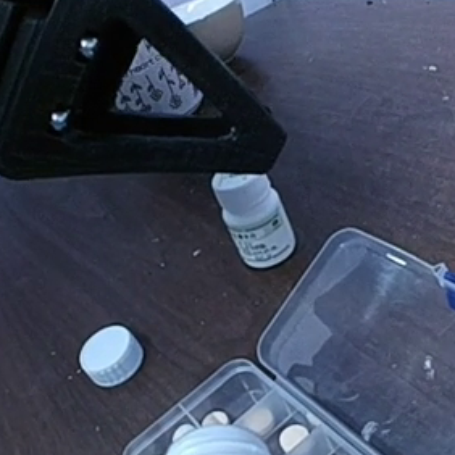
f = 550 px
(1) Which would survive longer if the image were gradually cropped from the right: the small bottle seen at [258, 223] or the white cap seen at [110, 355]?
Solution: The white cap
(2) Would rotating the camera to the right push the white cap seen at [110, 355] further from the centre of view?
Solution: Yes
